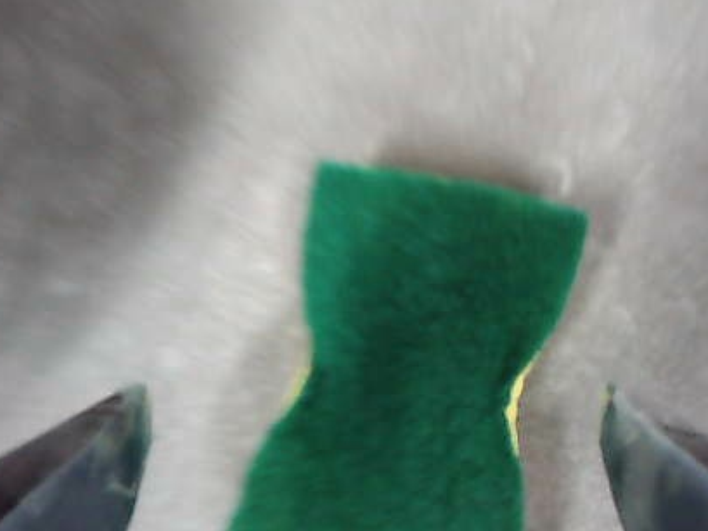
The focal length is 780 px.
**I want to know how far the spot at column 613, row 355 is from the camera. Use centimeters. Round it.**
21 centimeters

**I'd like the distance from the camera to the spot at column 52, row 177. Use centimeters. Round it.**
23 centimeters

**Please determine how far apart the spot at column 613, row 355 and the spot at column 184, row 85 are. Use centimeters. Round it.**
15 centimeters

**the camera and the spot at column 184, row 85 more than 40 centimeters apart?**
no

